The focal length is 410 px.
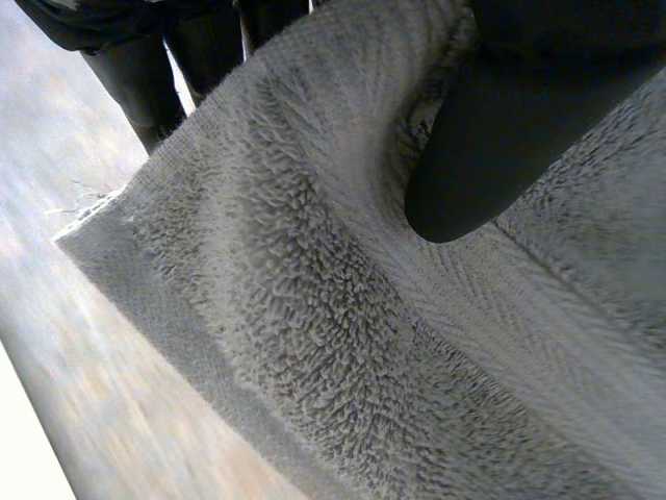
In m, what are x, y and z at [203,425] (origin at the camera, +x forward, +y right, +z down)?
(0.534, -0.171, 0.226)

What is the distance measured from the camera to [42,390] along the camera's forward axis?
56.5cm

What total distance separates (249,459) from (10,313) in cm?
41.2

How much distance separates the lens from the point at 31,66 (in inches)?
27.08

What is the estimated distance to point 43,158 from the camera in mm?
646

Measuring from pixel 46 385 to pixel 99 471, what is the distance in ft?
0.46

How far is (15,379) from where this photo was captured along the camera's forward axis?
22.26 inches

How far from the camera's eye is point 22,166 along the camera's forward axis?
646 millimetres

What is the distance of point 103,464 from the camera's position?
21.21 inches

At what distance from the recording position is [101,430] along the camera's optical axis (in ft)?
1.80

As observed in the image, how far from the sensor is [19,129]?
0.66 meters

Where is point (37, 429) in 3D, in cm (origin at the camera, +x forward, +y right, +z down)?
(54.9, -40.2, 23.9)

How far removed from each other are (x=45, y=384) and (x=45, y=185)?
0.991ft

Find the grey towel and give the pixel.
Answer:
[311,311]

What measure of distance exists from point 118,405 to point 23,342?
0.17 m
